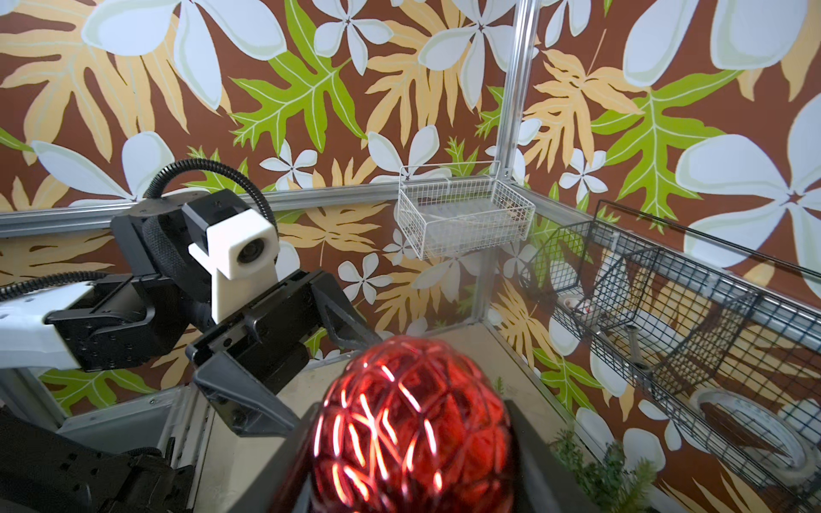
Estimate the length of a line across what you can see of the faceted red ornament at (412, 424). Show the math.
True size ~ 4.9 cm
Edges: (316, 424), (509, 424)
Size in pixels = 509 - 316 = 193 px
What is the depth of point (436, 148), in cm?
65.3
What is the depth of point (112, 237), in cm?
49.9
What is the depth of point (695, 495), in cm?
44.6
